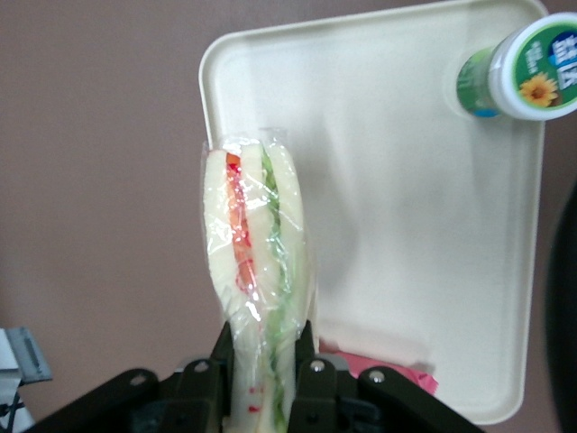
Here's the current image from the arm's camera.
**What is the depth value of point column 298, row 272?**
roughly 15.3 cm

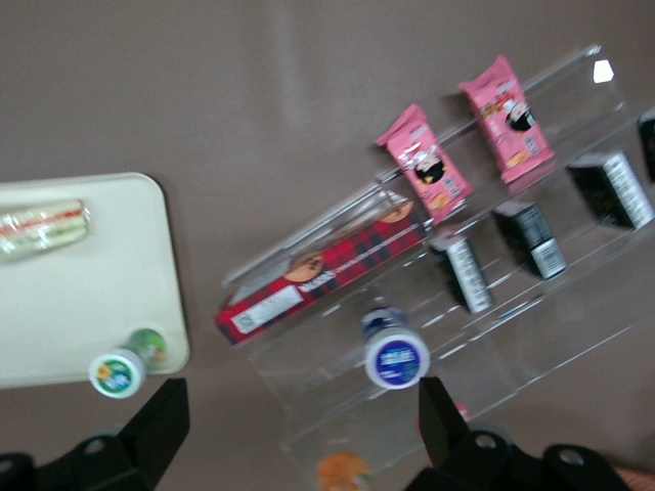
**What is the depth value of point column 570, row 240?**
roughly 51.2 cm

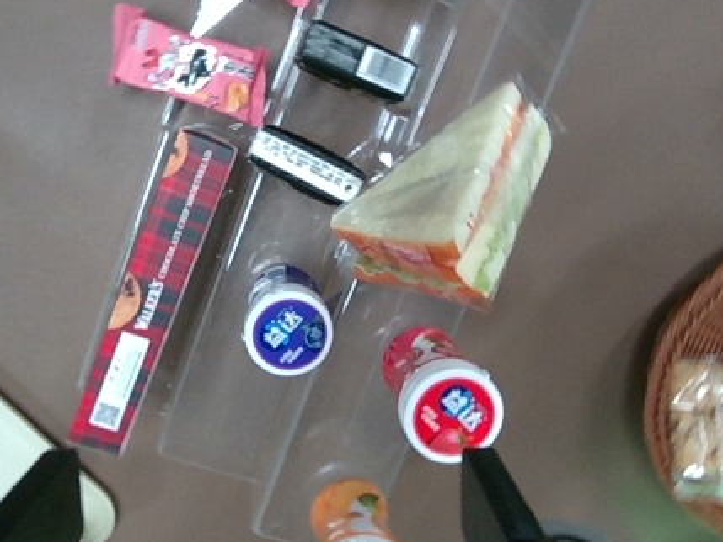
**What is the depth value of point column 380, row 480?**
roughly 45.4 cm

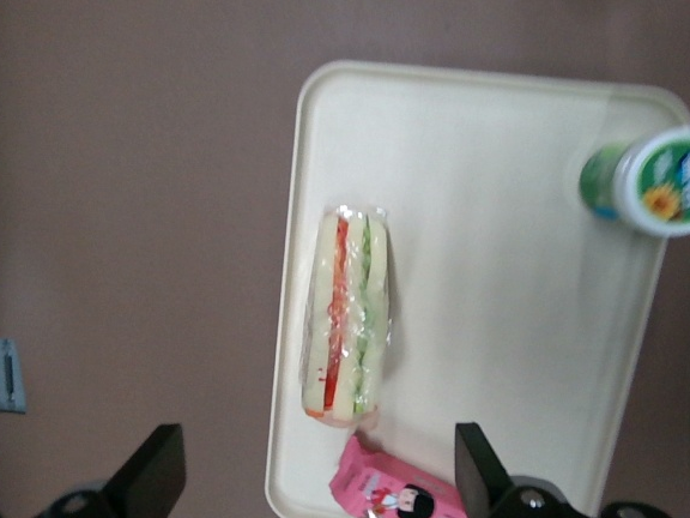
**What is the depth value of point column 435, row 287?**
roughly 35.1 cm

